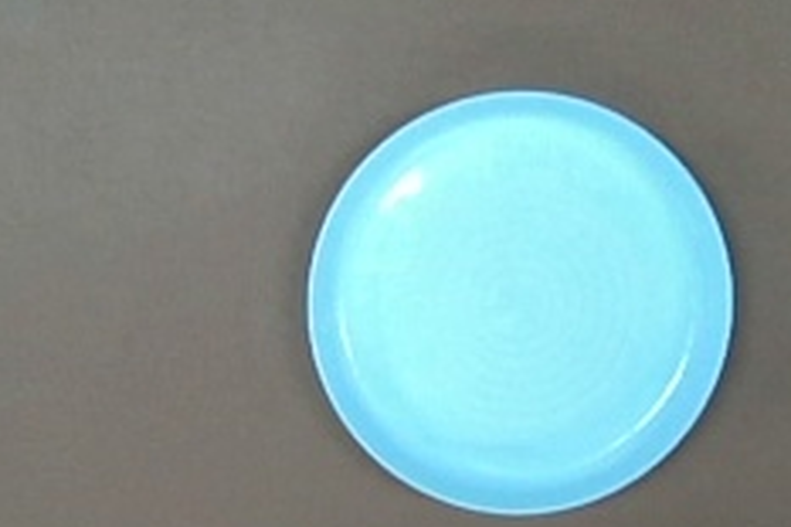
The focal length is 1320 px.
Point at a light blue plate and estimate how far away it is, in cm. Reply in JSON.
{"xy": [521, 290], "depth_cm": 58.9}
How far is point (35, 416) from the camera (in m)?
0.631
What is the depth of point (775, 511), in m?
0.601
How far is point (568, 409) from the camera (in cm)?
59.5
